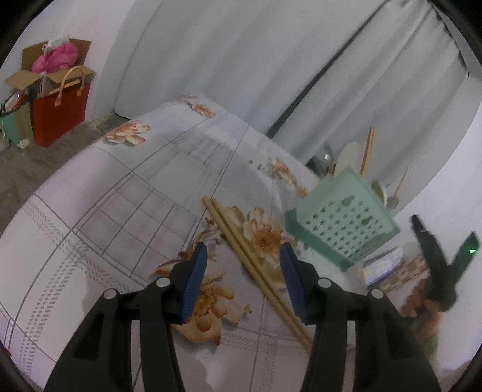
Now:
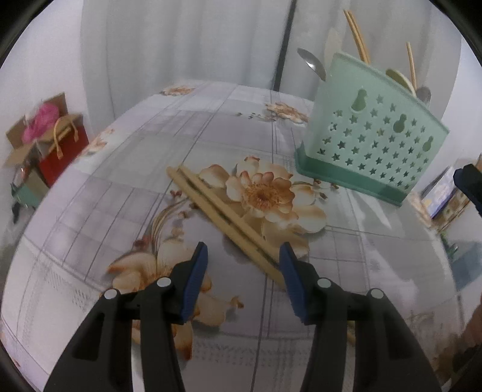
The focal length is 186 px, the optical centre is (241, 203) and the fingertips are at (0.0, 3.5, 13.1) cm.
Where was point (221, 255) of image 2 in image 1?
[240, 277]
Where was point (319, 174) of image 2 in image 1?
[299, 235]
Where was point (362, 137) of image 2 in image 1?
[338, 222]
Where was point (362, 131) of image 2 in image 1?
[340, 218]
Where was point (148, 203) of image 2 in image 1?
[188, 222]
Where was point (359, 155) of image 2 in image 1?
[330, 231]
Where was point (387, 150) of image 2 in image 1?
[350, 233]
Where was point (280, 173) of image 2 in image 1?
[275, 227]
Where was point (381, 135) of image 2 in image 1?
[351, 224]
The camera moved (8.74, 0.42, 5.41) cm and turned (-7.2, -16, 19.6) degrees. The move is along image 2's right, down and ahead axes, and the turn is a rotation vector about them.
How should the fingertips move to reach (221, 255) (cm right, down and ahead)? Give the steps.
Same point in image 1: (240, 277)
Lens distortion: small
Without the rotation = (240, 277) rotated by (7.2, 16, -19.6) degrees = (313, 242)
Shift in x = 313 - 221 = 92 px
Pixels from centre = 313 - 241 = 72 px
Depth = (focal length · move right - pixels from centre · move ahead) / shift = (186 · 8.74 - 72 · 5.41) / 92 = (1625.64 - 389.52) / 92 = 1236.12 / 92 = 13.4 cm
Right of the camera = (x - centre x) · depth / focal length = (221 - 241) · 13.4 / 186 = -1.4 cm
Down from the camera = (y - centre y) · depth / focal length = (255 - 203) · 13.4 / 186 = 3.7 cm
From the fingertips = (right, down, depth) - fingertips = (-1.4, 3.7, 13.4) - (0.0, 3.5, 13.1) = (-1.4, 0.2, 0.3) cm
Is that point where the fingertips would close? yes
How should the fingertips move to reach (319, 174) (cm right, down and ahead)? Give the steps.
Same point in image 1: (299, 235)
Lens distortion: small
Without the rotation = (299, 235) rotated by (7.2, 16, -19.6) degrees = (366, 181)
Shift in x = 366 - 319 = 47 px
Pixels from centre = 366 - 241 = 125 px
Depth = (focal length · move right - pixels from centre · move ahead) / shift = (186 · 8.74 - 125 · 5.41) / 47 = (1625.64 - 676.25) / 47 = 949.39 / 47 = 20.2 cm
Right of the camera ≈ 9.2 cm
Down from the camera ≈ -3.4 cm
From the fingertips = (right, down, depth) - fingertips = (9.2, -3.4, 20.2) - (0.0, 3.5, 13.1) = (9.2, -6.9, 7.1) cm
Is that point where the fingertips would close? no
